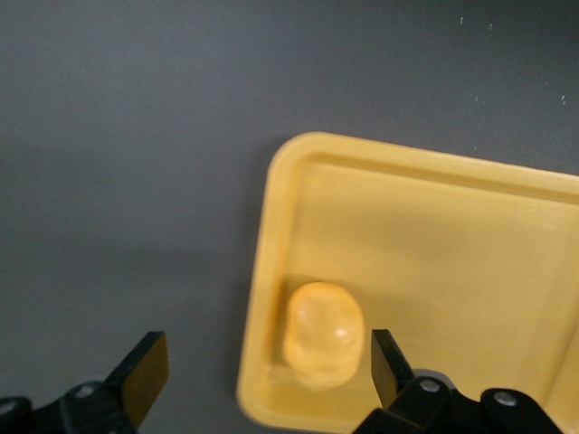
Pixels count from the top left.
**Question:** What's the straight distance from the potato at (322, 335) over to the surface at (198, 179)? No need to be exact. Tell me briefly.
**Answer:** approx 161mm

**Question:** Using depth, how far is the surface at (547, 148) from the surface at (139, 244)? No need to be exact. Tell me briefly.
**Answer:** It's about 356mm.

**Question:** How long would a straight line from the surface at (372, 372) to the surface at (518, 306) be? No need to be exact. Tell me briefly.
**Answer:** 244mm

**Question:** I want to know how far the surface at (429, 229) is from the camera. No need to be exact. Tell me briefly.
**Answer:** It's roughly 303mm from the lens.

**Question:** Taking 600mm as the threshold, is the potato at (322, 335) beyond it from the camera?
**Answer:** no

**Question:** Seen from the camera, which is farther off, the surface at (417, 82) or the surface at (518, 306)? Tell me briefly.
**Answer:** the surface at (518, 306)

